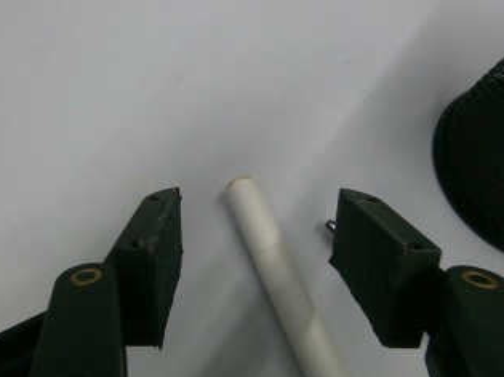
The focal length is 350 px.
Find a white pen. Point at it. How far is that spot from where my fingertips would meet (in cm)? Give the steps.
Where the fingertips would meet: pixel (258, 214), depth ≈ 11.4 cm
White pen: pixel (277, 275), depth ≈ 12.0 cm
Forward = object depth - fingertip depth = 12.0 - 11.4 = 0.6 cm
Right of the fingertips ≈ 0.7 cm
Down from the fingertips ≈ 2.2 cm
Total distance = sqrt(forward^2 + right^2 + down^2) = sqrt(0.6^2 + 0.7^2 + 2.2^2) = 2.4 cm
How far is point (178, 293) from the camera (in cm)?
12.5
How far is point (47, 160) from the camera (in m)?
0.143
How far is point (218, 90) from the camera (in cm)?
15.5
